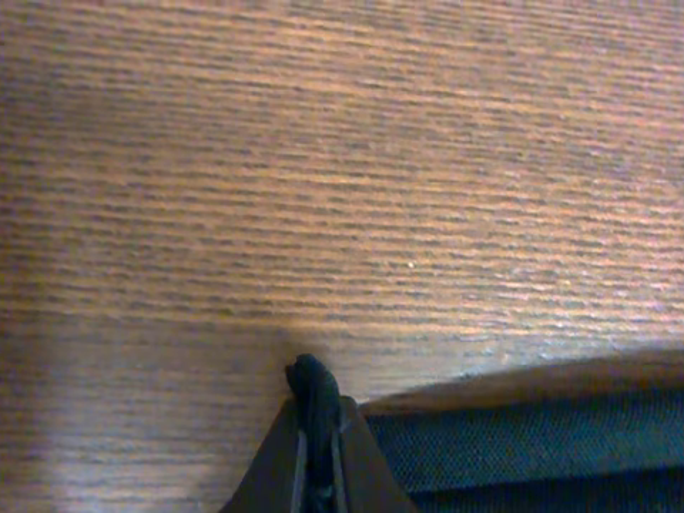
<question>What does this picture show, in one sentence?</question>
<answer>A close-up of a gripper at a bunched-up piece of dark cloth on a brown wood-grain surface.</answer>
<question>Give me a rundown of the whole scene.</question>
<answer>A brown wood-grain surface with roughly horizontal streaks fills most of the view. Dark, finely woven fabric lies along the lower right, with a bunched bit of it sticking up near the bottom centre. The dark gripper tips are at the bottom edge, right at that bunched part.</answer>
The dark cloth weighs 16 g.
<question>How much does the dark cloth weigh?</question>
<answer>16 g</answer>
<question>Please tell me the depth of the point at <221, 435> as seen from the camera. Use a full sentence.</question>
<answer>In camera coordinates, the point at <221, 435> has a depth of 10.1 cm.</answer>
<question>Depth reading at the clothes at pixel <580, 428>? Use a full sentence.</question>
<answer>In camera coordinates, the clothes at pixel <580, 428> has a depth of 10.6 cm.</answer>
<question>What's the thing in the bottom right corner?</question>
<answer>It's a piece of dark fabric with a fine weave.</answer>
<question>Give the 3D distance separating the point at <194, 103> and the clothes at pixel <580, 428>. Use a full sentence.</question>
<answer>The estimated distance from the clothes at pixel <580, 428> to the point at <194, 103> is 11.3 cm.</answer>
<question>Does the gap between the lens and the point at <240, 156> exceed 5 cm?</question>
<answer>Yes</answer>
